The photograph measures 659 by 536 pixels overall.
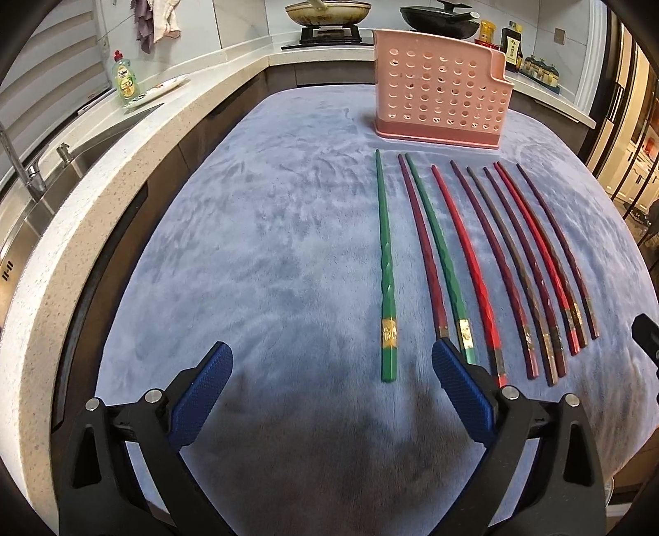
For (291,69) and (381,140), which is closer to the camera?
(381,140)

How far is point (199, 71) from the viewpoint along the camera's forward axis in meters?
0.547

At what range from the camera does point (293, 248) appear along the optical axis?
0.196m

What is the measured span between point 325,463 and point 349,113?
42.4 centimetres

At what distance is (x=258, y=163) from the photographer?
0.273 m

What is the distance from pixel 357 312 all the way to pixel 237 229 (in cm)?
12.8

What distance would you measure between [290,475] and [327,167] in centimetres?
27.0

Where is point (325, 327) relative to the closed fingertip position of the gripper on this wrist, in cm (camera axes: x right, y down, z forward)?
(-0.3, 0.3, 2.8)

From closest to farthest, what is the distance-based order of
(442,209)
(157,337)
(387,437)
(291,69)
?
(387,437) < (157,337) < (442,209) < (291,69)

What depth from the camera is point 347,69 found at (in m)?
0.594

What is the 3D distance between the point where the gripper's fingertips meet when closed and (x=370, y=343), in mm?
34

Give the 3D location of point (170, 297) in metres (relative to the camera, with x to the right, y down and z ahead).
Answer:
(-0.131, 0.025, 0.178)

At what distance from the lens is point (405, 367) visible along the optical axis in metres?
0.140

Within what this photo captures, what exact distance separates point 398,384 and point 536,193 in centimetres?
27.1

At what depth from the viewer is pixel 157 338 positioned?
0.517 ft

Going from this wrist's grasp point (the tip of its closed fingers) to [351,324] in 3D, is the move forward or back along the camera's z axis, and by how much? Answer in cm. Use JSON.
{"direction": "forward", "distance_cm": 2.8}

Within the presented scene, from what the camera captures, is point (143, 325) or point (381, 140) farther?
point (381, 140)

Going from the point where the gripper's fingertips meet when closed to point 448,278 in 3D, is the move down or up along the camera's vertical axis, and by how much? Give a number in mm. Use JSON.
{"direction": "up", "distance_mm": 26}

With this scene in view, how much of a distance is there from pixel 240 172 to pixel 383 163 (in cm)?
16.3

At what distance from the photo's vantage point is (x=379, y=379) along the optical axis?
13.8 cm

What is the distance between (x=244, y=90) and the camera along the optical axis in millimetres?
466

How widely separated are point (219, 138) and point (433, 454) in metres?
0.553

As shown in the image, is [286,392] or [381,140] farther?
[381,140]

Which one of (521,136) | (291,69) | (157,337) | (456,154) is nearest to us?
(157,337)

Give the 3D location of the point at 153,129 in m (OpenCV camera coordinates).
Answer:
(-0.237, -0.184, 0.239)

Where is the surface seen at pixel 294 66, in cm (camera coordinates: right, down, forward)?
(-11.0, -61.1, 58.9)

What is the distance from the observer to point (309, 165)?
0.262 metres
